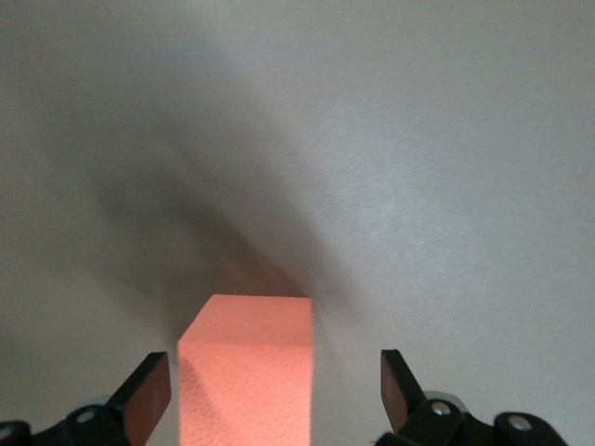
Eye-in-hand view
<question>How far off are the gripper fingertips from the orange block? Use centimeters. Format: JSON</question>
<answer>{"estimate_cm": 1.8}</answer>
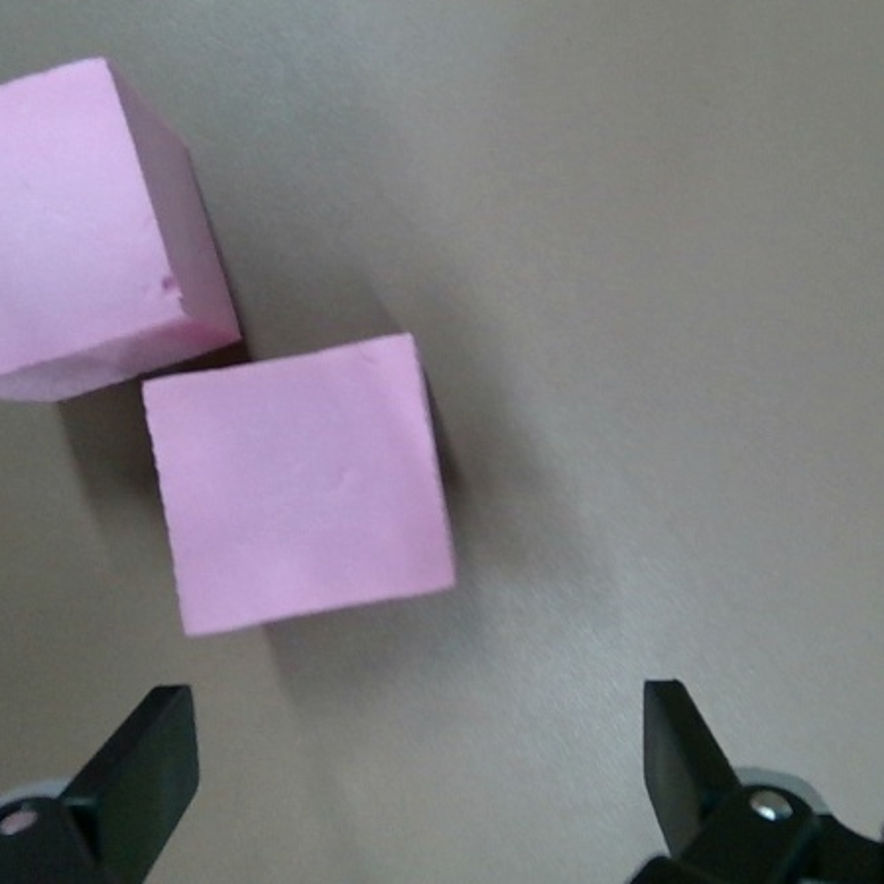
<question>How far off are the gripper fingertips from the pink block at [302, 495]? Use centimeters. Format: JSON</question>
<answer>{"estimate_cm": 5.1}</answer>
